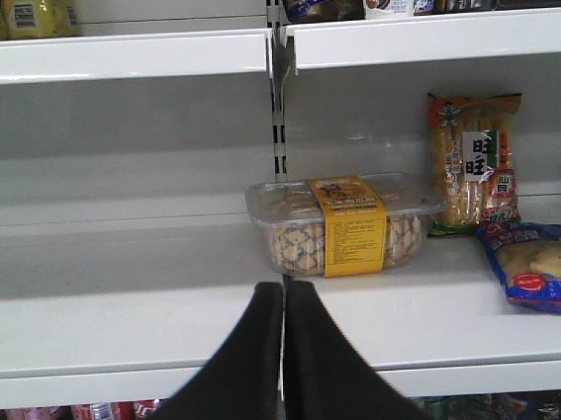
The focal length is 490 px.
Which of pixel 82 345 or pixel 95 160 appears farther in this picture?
pixel 95 160

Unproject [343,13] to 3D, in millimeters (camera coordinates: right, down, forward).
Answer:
(76, -236, 578)

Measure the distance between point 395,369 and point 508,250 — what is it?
23.3 cm

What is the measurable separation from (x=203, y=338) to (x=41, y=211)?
0.435m

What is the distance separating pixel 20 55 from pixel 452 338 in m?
0.450

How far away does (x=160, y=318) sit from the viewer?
0.551 meters

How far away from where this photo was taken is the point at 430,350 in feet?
1.526

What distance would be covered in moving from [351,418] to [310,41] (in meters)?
0.310

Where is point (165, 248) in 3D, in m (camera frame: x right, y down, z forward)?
(-0.170, 0.058, 0.728)

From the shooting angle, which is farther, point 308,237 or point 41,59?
point 308,237

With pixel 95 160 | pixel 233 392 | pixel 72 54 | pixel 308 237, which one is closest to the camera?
pixel 233 392

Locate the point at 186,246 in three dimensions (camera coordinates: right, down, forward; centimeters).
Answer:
(-13.9, 5.5, 72.7)

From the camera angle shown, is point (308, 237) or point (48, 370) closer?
point (48, 370)

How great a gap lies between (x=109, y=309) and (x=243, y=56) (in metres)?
0.359

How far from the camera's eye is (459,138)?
2.248 ft

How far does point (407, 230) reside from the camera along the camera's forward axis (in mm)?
588

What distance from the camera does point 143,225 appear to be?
800mm

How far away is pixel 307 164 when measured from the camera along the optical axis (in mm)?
763

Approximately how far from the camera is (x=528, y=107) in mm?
731

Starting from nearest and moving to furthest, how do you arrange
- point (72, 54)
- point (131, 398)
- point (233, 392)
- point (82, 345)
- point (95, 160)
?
point (233, 392), point (72, 54), point (131, 398), point (82, 345), point (95, 160)

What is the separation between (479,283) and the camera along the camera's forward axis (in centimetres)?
57.5

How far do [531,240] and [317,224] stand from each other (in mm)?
260

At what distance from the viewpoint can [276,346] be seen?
0.286 feet
